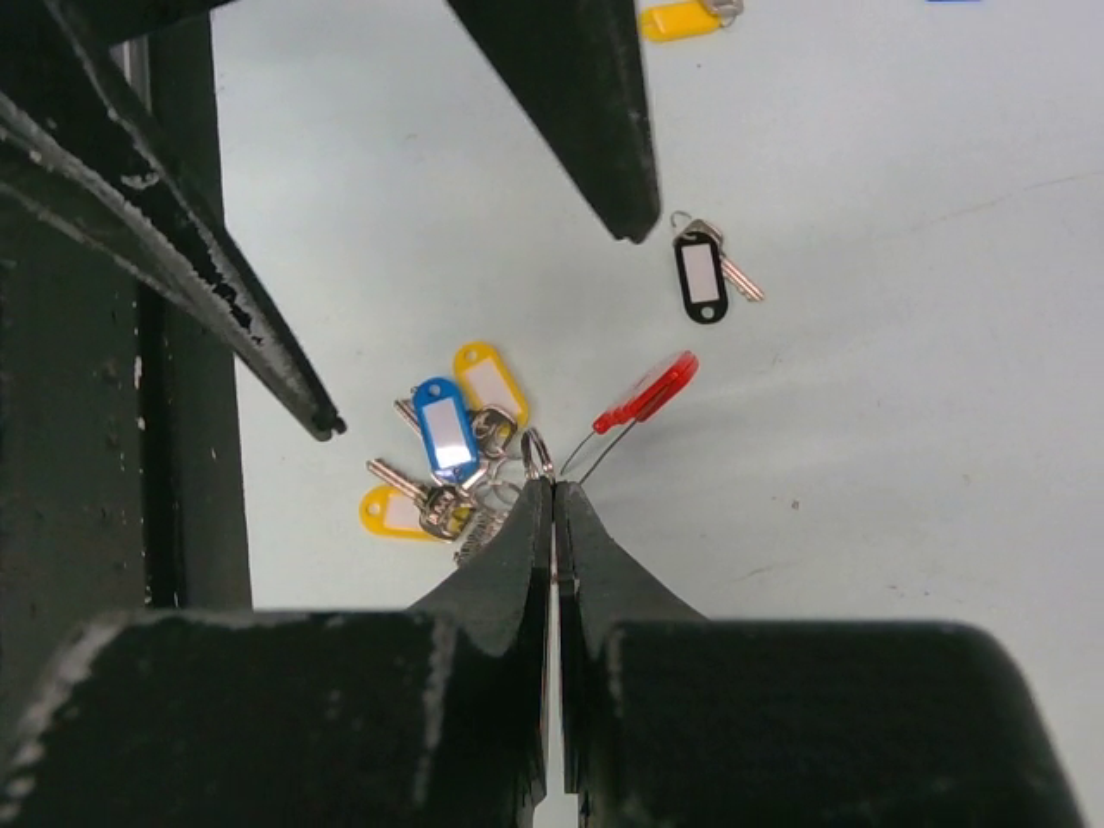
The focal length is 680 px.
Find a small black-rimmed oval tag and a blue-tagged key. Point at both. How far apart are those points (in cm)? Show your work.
Small black-rimmed oval tag: pixel (696, 249), depth: about 33.6 cm
Blue-tagged key: pixel (439, 401), depth: about 31.1 cm
Difference in the image plane: about 14.5 cm
Depth difference = 33.6 - 31.1 = 2.5 cm
Total distance = sqrt(difference in the image plane^2 + depth difference^2) = sqrt(14.5^2 + 2.5^2) = 14.7 cm
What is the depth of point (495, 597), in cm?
8.4
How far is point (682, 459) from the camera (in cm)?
31.4
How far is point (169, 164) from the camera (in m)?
0.08
